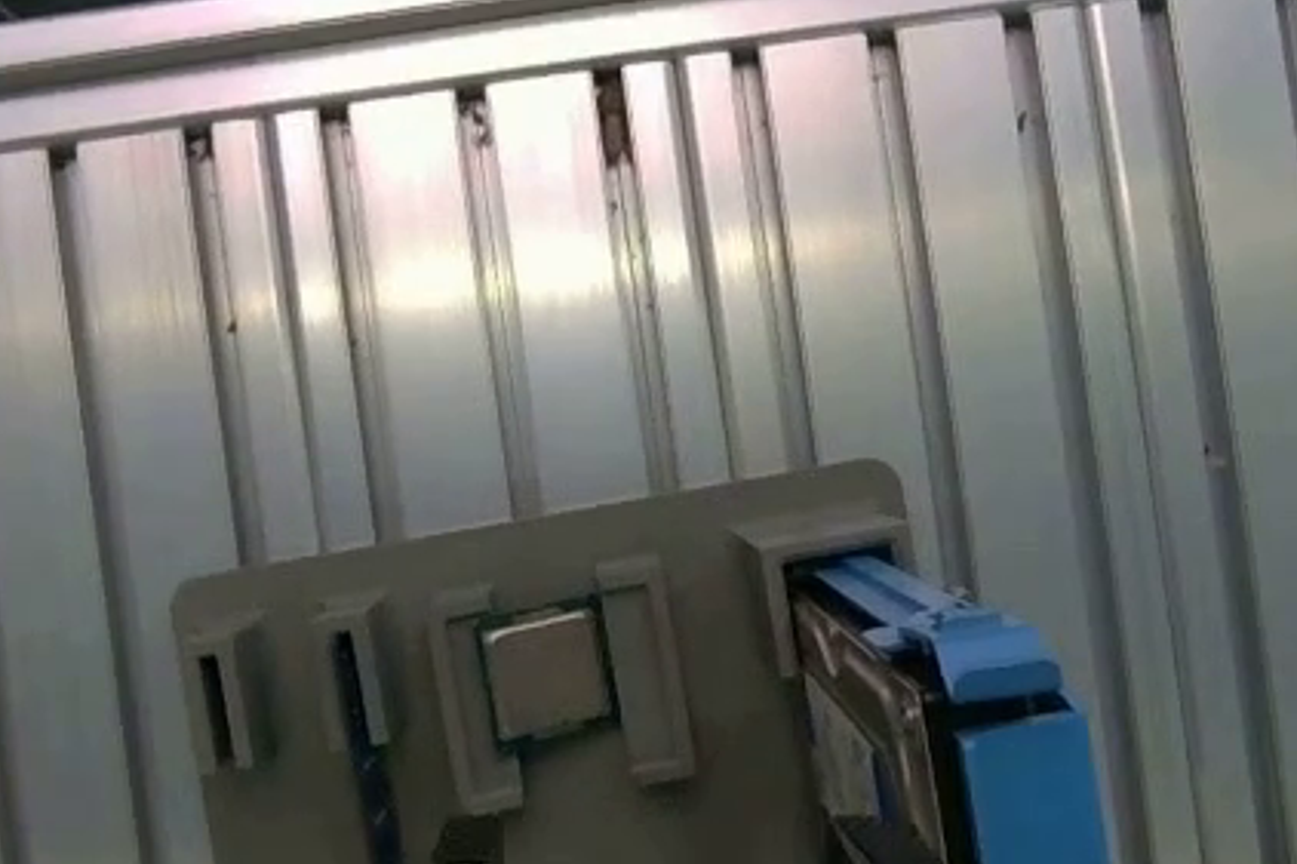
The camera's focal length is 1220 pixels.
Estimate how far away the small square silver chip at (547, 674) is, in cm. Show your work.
Real span ≈ 3.4 cm
Edge pixels: (536, 615), (560, 736)
Apparent span = √((560 − 536)² + (736 − 615)²) = 123 px
Distance from the camera = focal length × real span / apparent span = 1220 × 3.4 / 123 = 33.7 cm
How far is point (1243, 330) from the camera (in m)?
0.35
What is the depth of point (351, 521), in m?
0.35
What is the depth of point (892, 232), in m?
0.35
